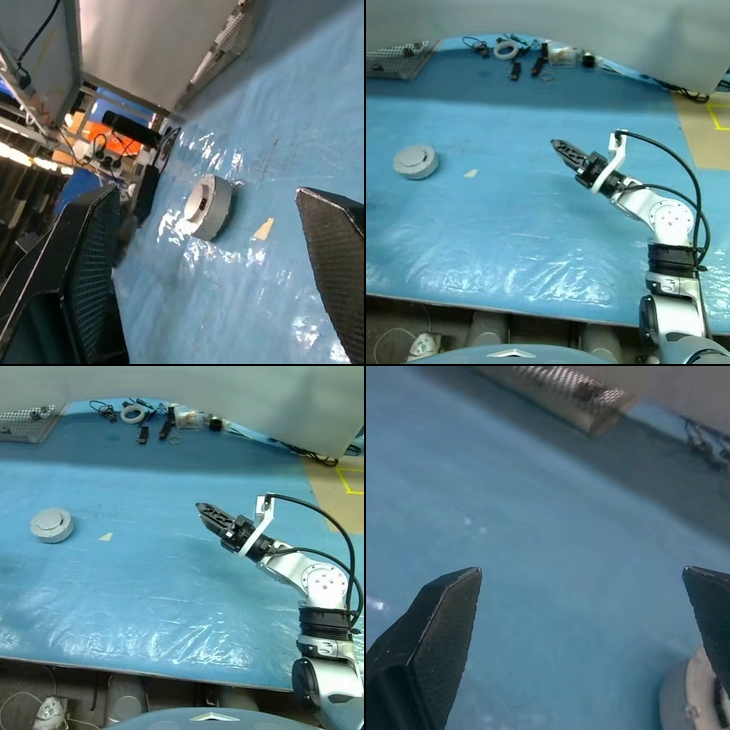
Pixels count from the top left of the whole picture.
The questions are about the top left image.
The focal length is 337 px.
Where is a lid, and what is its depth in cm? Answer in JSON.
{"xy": [209, 205], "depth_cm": 41.2}
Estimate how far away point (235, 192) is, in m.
0.439
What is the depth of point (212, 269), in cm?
40.7
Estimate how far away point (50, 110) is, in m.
0.946
